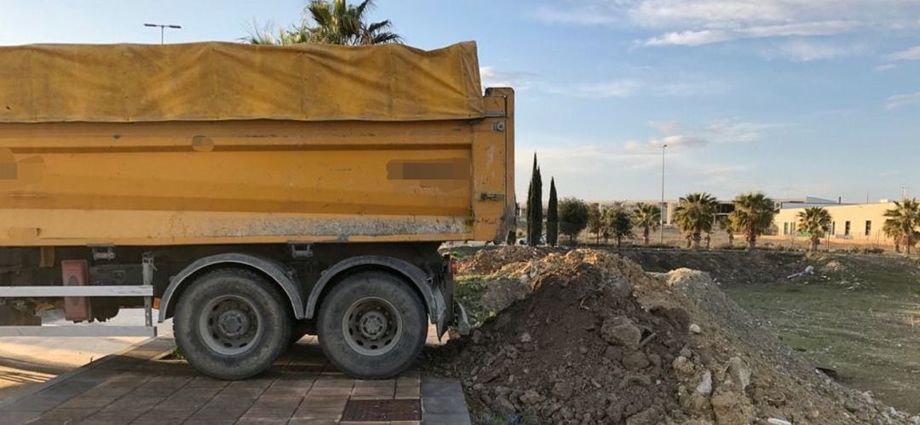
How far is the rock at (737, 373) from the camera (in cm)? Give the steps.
Edges: (728, 360), (749, 384)
Real size ≈ 30.6 cm
Size in pixels = √((749 - 728)² + (384 - 360)²) = 32 px
Focal length ≈ 600 px
Distance from the camera = focal length × real size / size in pixels = 600 × 30.6 / 32 = 573.8 cm
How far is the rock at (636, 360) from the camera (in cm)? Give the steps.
Edges: (622, 360), (649, 361)
Real size ≈ 26.7 cm
Size in pixels = √((649 - 622)² + (361 - 360)²) = 27 px
Distance from the camera = focal length × real size / size in pixels = 600 × 26.7 / 27 = 593.3 cm
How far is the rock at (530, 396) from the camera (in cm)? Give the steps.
Edges: (518, 397), (546, 397)
Real size ≈ 25.9 cm
Size in pixels = 546 - 518 = 28 px
Distance from the camera = focal length × real size / size in pixels = 600 × 25.9 / 28 = 555.0 cm
